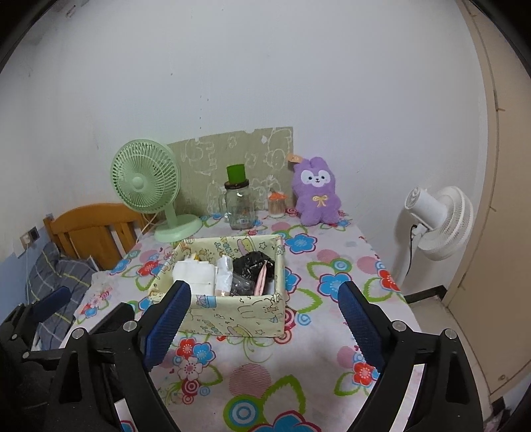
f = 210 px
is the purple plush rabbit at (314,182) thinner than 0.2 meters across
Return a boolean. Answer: true
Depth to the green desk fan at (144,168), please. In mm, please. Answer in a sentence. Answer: The green desk fan at (144,168) appears at a camera distance of 436 millimeters.
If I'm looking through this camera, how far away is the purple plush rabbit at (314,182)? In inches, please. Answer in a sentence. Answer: Relative to the camera, the purple plush rabbit at (314,182) sits at a depth of 22.8 inches.
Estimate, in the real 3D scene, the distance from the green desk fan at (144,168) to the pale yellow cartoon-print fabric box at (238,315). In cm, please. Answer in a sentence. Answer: A straight line from the green desk fan at (144,168) to the pale yellow cartoon-print fabric box at (238,315) would be 41.7 centimeters long.
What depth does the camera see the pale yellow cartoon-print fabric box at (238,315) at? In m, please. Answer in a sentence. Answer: Relative to the camera, the pale yellow cartoon-print fabric box at (238,315) sits at a depth of 0.251 meters.
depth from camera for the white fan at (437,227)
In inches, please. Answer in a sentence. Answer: The range from the camera to the white fan at (437,227) is 20.6 inches.
